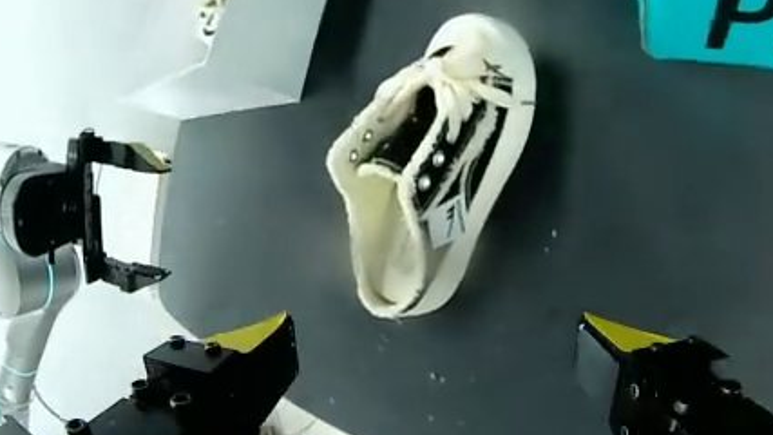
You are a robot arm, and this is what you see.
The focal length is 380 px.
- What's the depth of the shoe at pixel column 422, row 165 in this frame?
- 9.3 inches.
